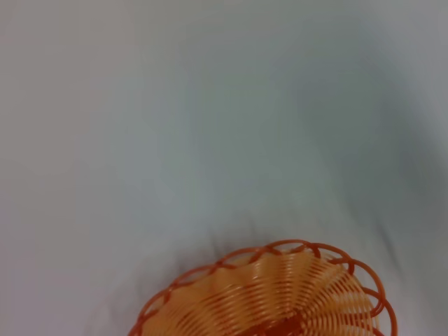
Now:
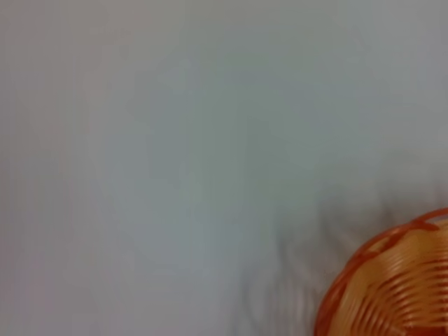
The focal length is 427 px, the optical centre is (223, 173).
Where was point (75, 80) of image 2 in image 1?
out of view
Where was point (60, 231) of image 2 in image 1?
out of view
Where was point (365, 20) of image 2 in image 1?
[185, 122]
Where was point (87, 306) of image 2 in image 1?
out of view
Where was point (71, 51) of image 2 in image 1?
out of view
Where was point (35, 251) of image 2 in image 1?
out of view
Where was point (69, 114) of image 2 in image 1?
out of view
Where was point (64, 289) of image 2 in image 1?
out of view
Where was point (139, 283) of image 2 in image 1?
out of view
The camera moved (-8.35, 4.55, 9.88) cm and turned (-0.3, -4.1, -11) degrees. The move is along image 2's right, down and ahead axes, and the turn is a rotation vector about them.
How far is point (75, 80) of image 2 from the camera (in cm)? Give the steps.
Match in image 1: out of view, so can't triangulate
Estimated depth ~ 28.0 cm
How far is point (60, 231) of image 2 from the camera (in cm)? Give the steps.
Match in image 1: out of view, so can't triangulate
Estimated depth ~ 27.5 cm
